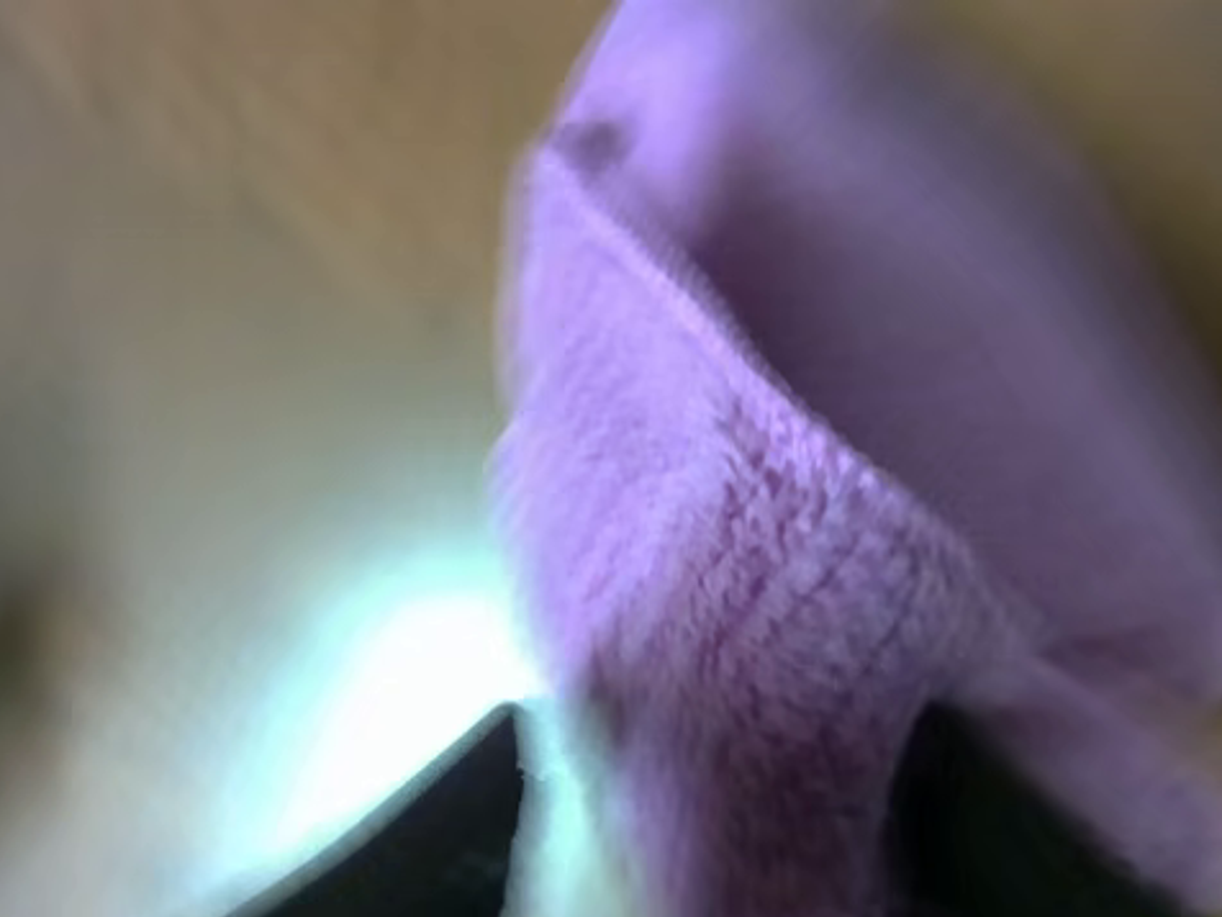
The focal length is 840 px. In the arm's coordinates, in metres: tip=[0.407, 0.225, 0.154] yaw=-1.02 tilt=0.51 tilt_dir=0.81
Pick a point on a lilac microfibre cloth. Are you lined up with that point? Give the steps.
Lilac microfibre cloth: pixel (794, 206)
Spot straight below the gripper: (799, 607)
Gap right in the picture ≈ 0.000 m
Gap up in the picture ≈ 0.115 m
Picture right, in the arm's axes = (cos(yaw), sin(yaw)) = (cos(-1.02), sin(-1.02)) = (0.523, -0.852)
Picture up, in the arm's axes = (-sin(yaw), cos(yaw)) = (0.852, 0.523)
Move = gap right × picture right + gap up × picture up = 0.000 × (0.523, -0.852) + 0.115 × (0.852, 0.523) = (0.098, 0.060) m
Target = tip + move = (0.407, 0.225) + (0.098, 0.060) = (0.505, 0.285) m
Distance to move = √(0.098² + 0.060²) = 0.115 m
Lined up (within 0.02 m)? 0.115 ≥ 0.02, so no
